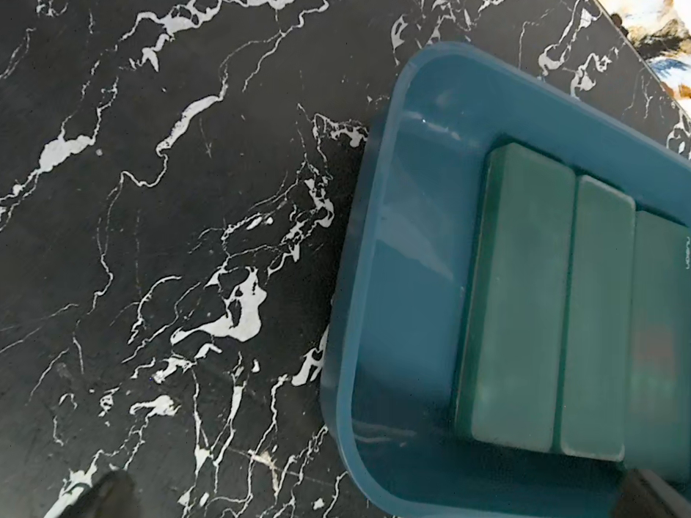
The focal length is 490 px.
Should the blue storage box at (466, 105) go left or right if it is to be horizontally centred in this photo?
left
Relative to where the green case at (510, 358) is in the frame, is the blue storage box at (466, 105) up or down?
up
